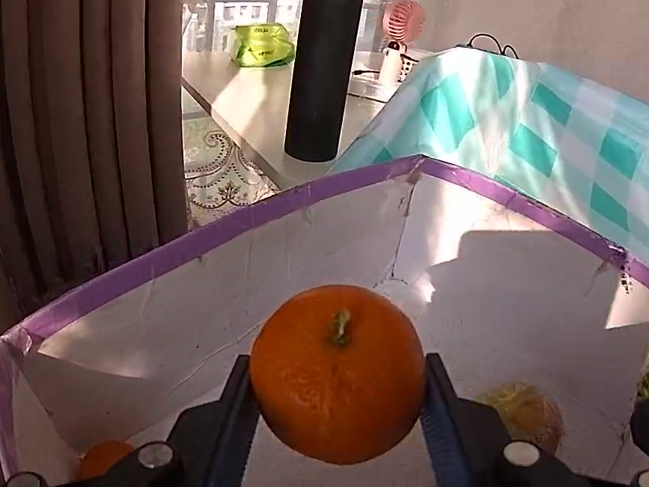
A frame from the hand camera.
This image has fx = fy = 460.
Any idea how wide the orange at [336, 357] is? About 40 mm.
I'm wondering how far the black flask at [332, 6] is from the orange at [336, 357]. About 448 mm.
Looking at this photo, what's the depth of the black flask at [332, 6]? About 443 mm.
